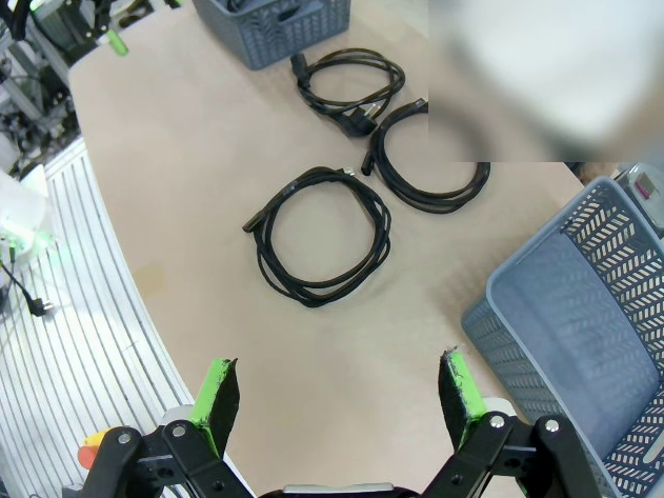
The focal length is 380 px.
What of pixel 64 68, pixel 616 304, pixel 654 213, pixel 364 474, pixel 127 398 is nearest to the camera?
pixel 364 474

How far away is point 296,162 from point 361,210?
11.3 centimetres

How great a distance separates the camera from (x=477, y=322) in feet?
1.163

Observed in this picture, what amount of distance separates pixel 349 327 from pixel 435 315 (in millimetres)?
99

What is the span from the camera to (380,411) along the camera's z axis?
388 mm

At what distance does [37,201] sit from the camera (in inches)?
24.81

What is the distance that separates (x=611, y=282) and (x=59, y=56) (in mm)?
1969

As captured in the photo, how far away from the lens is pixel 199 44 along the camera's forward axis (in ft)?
2.016

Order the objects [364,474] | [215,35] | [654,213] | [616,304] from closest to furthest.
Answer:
[364,474]
[616,304]
[215,35]
[654,213]

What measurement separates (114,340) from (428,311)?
516mm

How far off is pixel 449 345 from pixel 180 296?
328 mm

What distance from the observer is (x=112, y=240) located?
63.5cm

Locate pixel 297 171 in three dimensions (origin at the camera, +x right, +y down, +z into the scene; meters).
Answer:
(-0.046, -0.104, 0.499)

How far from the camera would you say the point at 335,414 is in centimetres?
38.9

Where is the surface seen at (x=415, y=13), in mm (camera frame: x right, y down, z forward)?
(157, -450, 618)

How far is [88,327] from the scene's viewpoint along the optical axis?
580 millimetres

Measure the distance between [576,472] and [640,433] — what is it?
44.4 cm

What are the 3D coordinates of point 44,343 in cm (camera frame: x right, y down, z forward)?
(-55.5, 18.0, 57.0)

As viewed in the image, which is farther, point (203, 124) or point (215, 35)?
point (215, 35)

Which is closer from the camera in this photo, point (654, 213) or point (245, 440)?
point (245, 440)

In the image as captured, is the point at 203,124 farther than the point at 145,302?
Yes

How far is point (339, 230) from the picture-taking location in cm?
46.6

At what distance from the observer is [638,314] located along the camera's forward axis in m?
0.374
